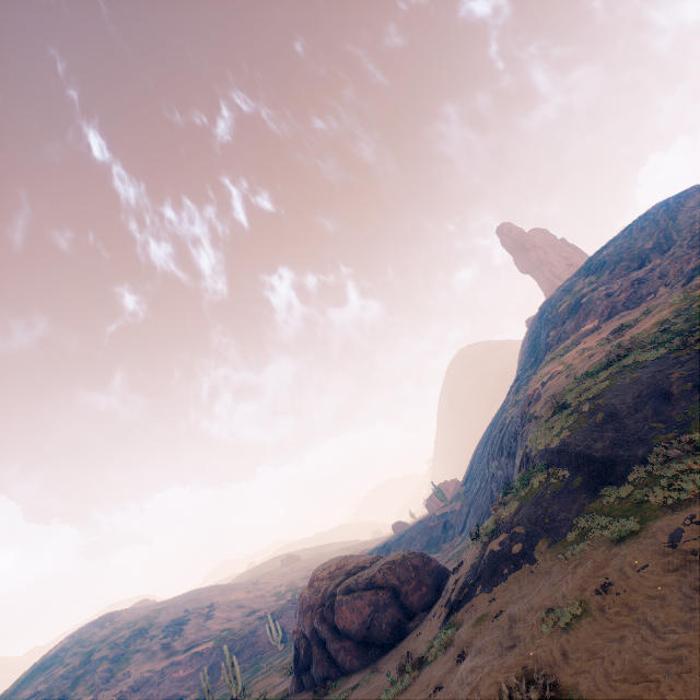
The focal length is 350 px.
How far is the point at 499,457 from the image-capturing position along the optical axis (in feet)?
123

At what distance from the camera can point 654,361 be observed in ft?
56.6

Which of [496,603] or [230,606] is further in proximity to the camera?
[230,606]

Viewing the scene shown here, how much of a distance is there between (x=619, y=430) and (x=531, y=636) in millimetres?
9452

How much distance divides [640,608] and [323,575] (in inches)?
719

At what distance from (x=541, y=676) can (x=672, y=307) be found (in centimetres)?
2657

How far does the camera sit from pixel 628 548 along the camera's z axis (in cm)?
959

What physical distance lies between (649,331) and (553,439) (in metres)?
11.2

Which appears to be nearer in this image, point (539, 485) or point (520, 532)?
point (520, 532)

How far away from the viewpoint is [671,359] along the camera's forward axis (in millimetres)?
16625

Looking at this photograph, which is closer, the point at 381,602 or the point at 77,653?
the point at 381,602

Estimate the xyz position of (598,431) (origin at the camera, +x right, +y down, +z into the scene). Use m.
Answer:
(10.95, 3.58, 15.40)

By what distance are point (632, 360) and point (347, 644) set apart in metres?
21.0

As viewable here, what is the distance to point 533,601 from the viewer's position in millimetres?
10695

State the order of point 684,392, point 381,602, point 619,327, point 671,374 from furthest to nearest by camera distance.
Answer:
point 619,327 → point 381,602 → point 671,374 → point 684,392

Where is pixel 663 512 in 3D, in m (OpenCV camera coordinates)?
(9.17, 4.75, 10.24)

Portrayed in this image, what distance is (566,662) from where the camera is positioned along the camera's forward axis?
7758 mm

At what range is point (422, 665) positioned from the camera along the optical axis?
1254 centimetres

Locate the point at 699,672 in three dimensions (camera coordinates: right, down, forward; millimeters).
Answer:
(5683, 5238, 5691)

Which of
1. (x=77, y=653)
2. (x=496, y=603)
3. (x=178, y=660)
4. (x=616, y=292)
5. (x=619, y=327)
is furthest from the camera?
(x=77, y=653)

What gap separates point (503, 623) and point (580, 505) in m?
5.47

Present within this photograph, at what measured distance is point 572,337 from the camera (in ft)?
129

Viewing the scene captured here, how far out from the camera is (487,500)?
3878cm
